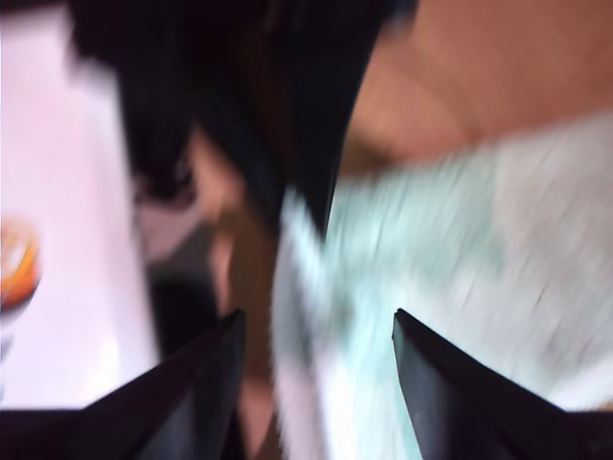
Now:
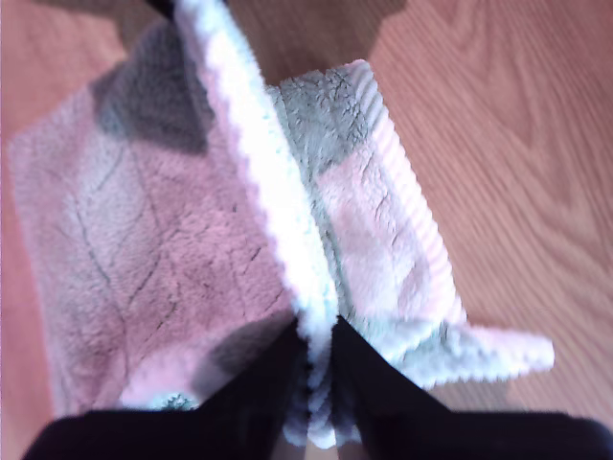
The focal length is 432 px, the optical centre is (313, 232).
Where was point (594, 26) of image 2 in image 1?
out of view
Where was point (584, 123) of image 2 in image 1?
out of view
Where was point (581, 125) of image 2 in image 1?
out of view
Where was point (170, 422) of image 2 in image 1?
on the gripper
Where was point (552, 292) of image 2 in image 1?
out of view
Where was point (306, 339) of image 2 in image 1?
on the gripper
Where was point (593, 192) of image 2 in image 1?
out of view
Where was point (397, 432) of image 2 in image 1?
on the gripper
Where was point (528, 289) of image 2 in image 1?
out of view
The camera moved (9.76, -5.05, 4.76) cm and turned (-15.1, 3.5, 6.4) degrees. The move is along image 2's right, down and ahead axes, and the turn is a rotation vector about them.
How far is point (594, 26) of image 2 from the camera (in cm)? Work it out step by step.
In image 1: out of view, so can't triangulate
Depth ≈ 23.3 cm
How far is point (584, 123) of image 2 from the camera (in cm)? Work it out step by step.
In image 1: out of view, so can't triangulate
Depth ≈ 22.1 cm
